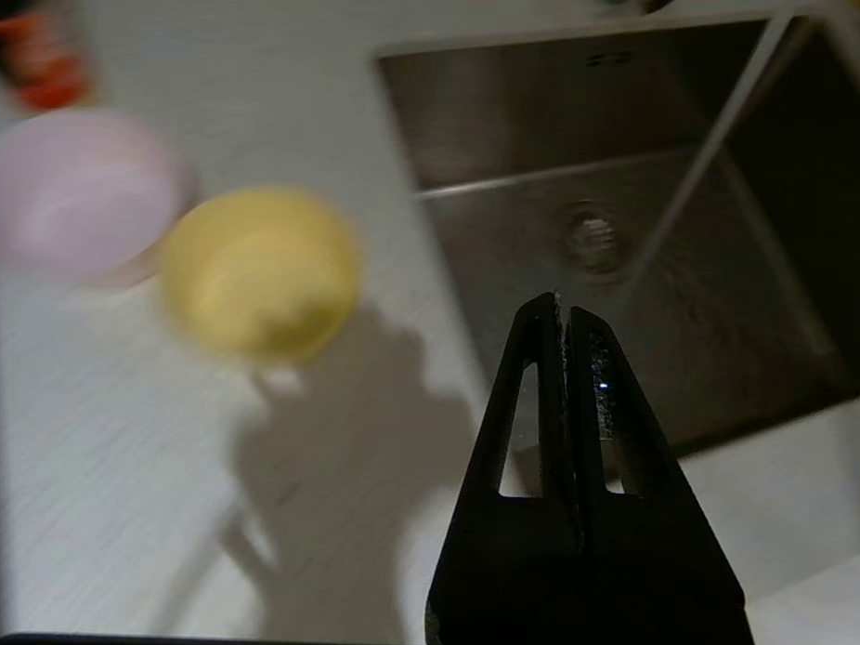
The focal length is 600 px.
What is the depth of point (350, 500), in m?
0.37
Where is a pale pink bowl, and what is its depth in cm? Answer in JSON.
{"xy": [65, 198], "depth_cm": 41.2}
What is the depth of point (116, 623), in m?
0.33
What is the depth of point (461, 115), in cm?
61.7
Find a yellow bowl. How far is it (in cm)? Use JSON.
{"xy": [259, 258], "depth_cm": 43.0}
